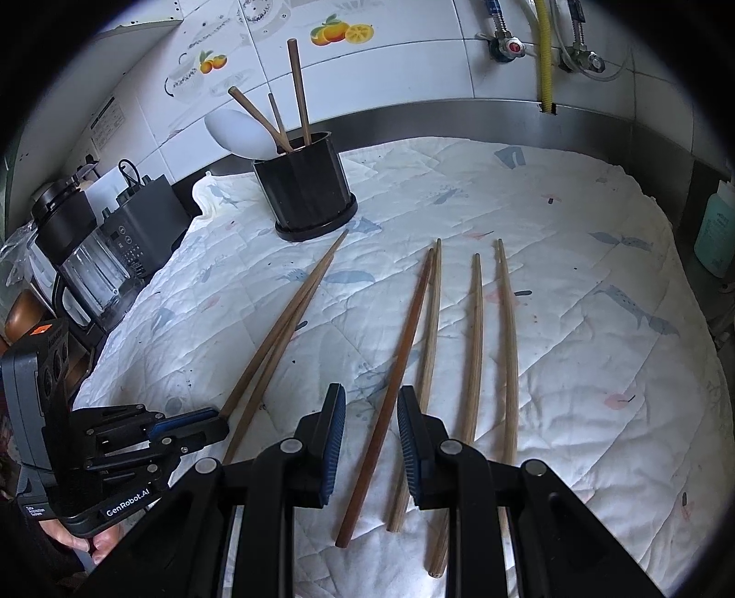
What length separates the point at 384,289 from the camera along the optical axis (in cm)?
23.8

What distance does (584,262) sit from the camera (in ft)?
0.660

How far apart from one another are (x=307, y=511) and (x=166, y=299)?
0.361 metres

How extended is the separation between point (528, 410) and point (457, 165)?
14.30 inches

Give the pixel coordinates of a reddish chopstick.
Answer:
(391, 395)

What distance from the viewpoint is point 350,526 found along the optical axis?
0.394 feet

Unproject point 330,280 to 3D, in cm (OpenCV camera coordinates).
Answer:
(-3.7, -3.5, 26.5)

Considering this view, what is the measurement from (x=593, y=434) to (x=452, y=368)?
10.4 centimetres

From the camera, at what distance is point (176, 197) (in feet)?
1.512

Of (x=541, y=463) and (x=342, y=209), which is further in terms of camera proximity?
(x=342, y=209)

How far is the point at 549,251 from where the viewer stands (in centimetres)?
22.2

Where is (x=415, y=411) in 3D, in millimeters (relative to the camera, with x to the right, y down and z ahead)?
(17, 34, 97)

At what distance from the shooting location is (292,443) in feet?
0.249

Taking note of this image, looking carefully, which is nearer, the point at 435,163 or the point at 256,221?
the point at 435,163

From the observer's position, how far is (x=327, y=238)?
1.056 feet

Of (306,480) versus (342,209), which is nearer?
(306,480)

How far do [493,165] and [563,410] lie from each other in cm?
35.9

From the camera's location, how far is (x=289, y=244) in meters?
0.336
